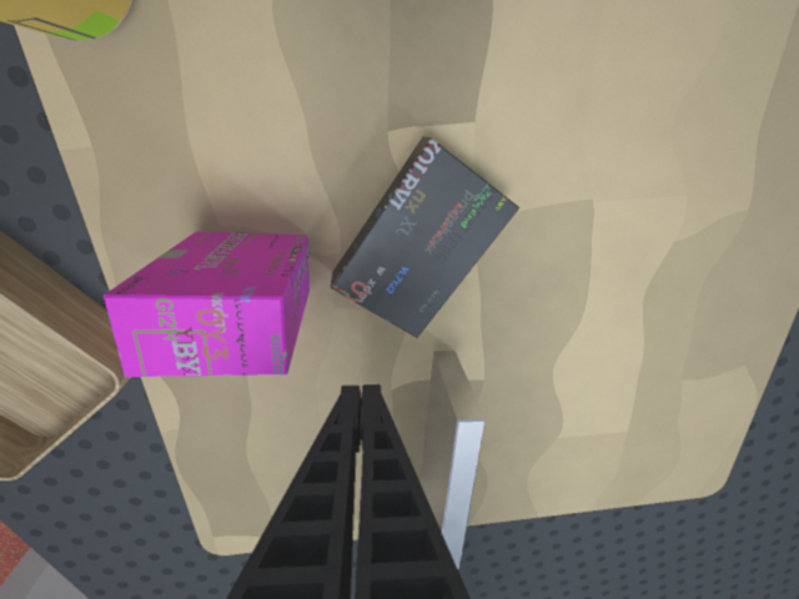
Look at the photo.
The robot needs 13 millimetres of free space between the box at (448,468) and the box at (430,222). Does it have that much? Yep
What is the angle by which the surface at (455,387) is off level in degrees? 90
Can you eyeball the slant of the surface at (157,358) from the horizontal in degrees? 0
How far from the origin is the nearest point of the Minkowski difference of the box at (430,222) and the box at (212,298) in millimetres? 12
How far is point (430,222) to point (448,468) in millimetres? 119
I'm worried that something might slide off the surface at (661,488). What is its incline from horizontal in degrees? 0
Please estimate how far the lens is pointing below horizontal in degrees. 65
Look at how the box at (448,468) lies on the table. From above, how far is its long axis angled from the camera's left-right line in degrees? 87
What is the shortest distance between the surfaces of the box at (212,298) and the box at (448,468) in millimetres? 80
